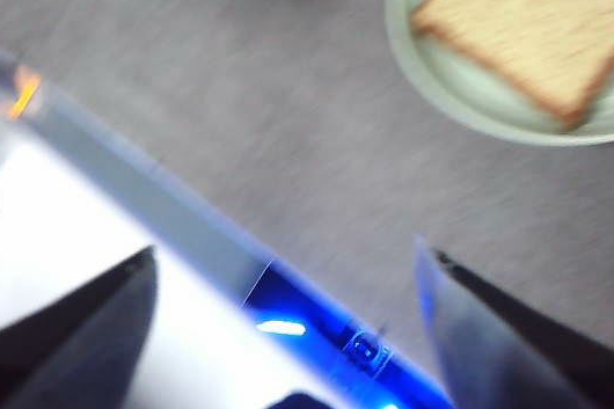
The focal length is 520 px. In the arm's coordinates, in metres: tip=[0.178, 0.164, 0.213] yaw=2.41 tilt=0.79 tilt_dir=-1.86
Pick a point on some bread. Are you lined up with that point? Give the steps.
Bread: pixel (548, 4)
Where the gripper would land if lowered vertically: (424, 305)
Error right in the image ~ 0.089 m
Error up in the image ~ 0.166 m
Image right, in the arm's axes = (cos(yaw), sin(yaw)) = (cos(2.41), sin(2.41)) = (-0.744, 0.668)
Image up, in the arm's axes = (-sin(yaw), cos(yaw)) = (-0.668, -0.744)
Move = error right * image right + error up * image up = 0.089 * (-0.744, 0.668) + 0.166 * (-0.668, -0.744) = (-0.177, -0.064) m
New position = tip + move = (0.178, 0.164) + (-0.177, -0.064) = (0.001, 0.100) m
Length of the move = sqrt((-0.177)**2 + (-0.064)**2) = 0.188 m
Lined up (within 0.02 m)? 0.188 >= 0.02, so no
